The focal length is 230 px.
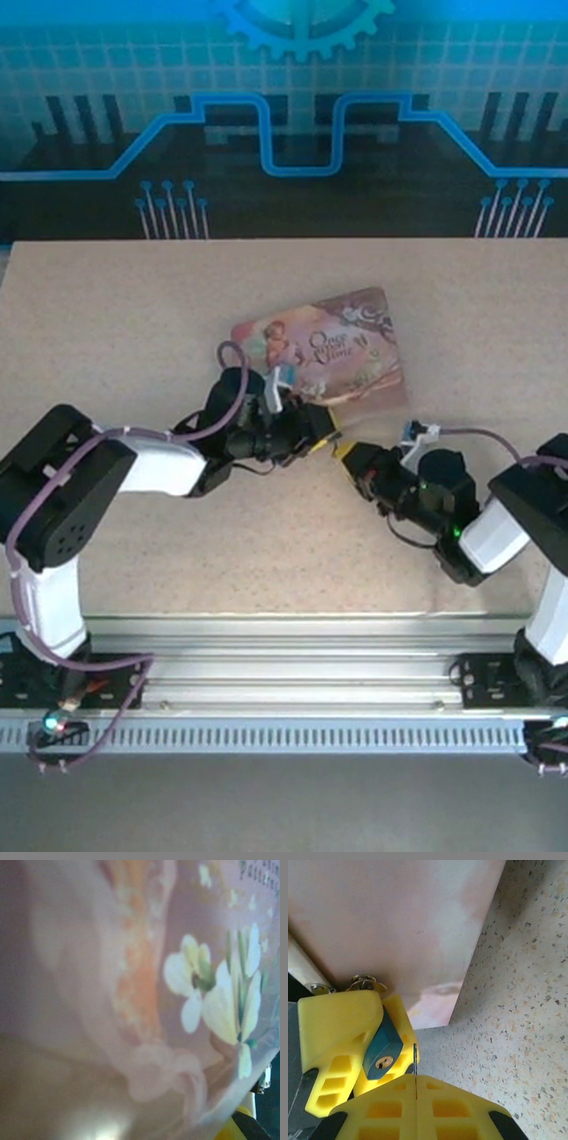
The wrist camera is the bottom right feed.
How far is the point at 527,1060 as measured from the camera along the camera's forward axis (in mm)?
129

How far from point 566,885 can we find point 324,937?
10.7 centimetres

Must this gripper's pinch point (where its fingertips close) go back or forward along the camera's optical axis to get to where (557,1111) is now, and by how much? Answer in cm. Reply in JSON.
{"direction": "forward", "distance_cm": 1.9}

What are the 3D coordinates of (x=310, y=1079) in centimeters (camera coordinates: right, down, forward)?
(-4.7, 3.1, 8.7)

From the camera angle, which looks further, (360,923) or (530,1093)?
(530,1093)

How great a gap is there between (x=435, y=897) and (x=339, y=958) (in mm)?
46

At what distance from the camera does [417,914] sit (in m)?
0.081

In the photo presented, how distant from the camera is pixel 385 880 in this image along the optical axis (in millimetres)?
67

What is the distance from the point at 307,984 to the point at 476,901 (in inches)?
3.19

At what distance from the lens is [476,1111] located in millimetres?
64

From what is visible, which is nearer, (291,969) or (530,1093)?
(291,969)

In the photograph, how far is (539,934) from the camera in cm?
12.1

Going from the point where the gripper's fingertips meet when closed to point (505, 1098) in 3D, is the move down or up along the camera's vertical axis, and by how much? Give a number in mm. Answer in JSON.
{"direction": "down", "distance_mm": 27}

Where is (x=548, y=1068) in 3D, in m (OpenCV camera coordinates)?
(0.060, 0.034, 0.115)

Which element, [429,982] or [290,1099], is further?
[429,982]

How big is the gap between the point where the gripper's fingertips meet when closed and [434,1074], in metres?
0.185

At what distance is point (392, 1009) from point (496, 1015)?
3.28 inches

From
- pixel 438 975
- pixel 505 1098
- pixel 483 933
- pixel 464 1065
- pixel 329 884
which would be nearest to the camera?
pixel 329 884

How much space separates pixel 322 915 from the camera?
0.072 meters

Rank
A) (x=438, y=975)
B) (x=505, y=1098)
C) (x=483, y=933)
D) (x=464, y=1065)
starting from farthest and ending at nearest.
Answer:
(x=464, y=1065)
(x=483, y=933)
(x=505, y=1098)
(x=438, y=975)

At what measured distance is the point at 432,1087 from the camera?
0.266 feet

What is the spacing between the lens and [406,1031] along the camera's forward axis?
9.9 centimetres

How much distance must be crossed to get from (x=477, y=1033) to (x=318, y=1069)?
4.80 inches

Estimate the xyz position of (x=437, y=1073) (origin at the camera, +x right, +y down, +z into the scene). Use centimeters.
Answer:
(1.0, 8.4, 26.1)

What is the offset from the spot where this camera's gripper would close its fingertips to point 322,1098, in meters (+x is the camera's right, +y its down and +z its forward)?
(-0.043, 0.008, 0.006)

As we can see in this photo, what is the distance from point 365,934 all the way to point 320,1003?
0.120 ft

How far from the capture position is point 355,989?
11.1cm
